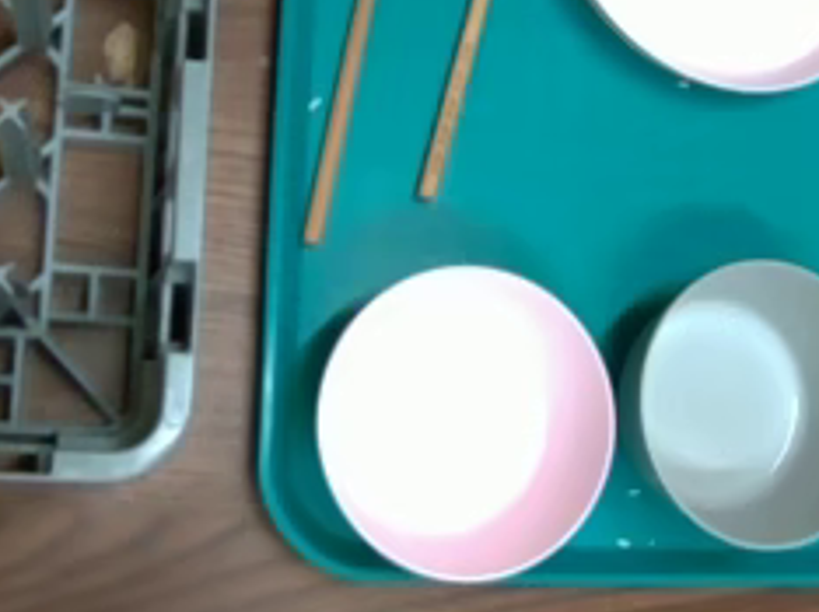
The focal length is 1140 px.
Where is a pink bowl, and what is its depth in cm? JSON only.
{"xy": [467, 382], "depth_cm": 46.4}
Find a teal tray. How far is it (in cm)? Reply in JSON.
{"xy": [638, 176], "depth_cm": 52.0}
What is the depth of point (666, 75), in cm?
53.0
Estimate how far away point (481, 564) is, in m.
0.437
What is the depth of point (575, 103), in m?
0.515
